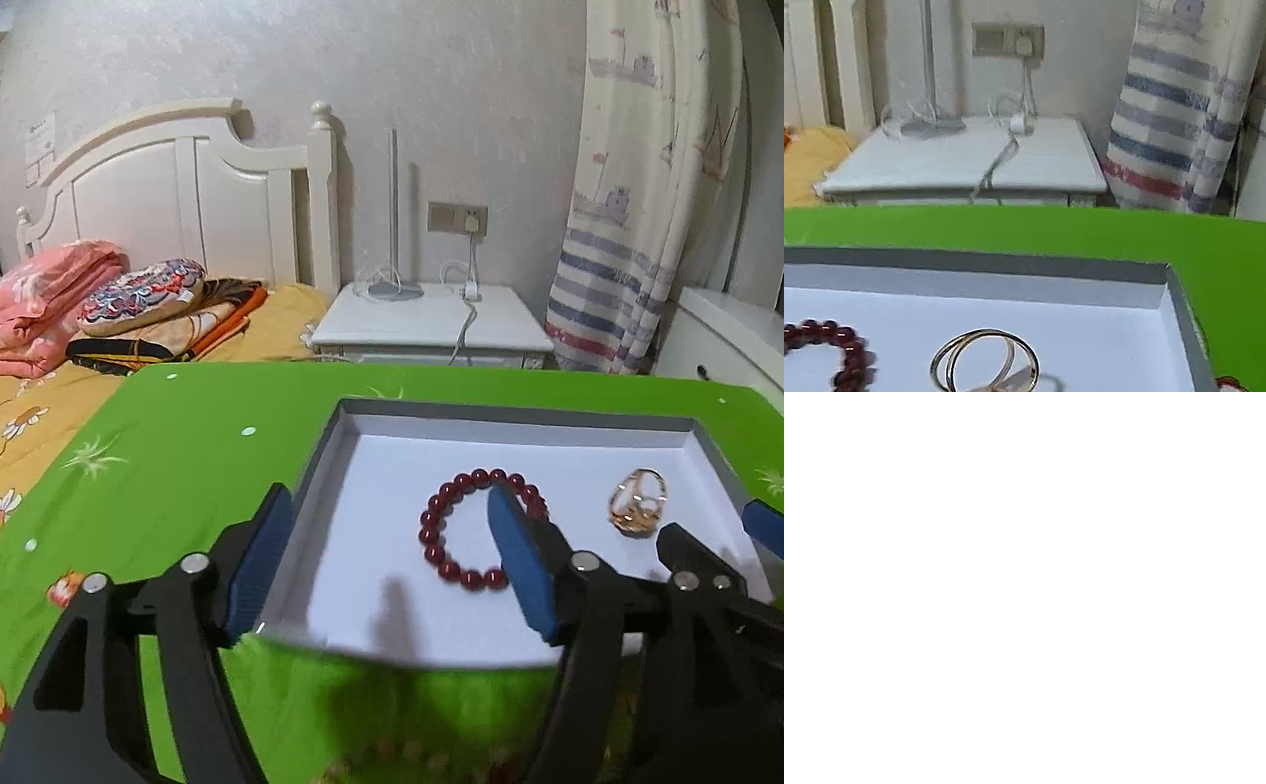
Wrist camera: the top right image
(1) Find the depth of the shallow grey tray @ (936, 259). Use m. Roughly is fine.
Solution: 0.23 metres
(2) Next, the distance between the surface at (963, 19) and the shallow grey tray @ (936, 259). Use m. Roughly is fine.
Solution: 0.92 metres
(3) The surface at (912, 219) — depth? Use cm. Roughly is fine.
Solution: 32 centimetres
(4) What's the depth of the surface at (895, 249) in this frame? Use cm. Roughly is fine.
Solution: 23 centimetres
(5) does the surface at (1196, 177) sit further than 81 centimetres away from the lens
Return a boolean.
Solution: false
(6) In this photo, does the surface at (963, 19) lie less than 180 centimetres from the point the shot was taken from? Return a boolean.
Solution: true
